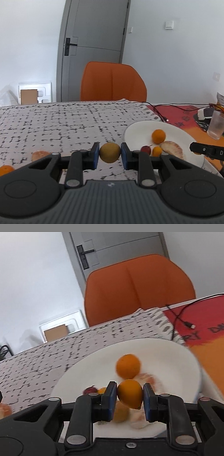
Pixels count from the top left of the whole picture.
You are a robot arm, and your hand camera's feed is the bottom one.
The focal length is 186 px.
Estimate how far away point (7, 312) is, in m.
1.583
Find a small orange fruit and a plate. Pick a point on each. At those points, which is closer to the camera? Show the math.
Small orange fruit: at (130, 393), depth ≈ 12.2 cm
Plate: at (175, 352), depth ≈ 25.8 cm
Comparison: 12.2 < 25.8
Closer to the camera: small orange fruit
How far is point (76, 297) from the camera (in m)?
1.661
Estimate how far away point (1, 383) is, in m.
0.391
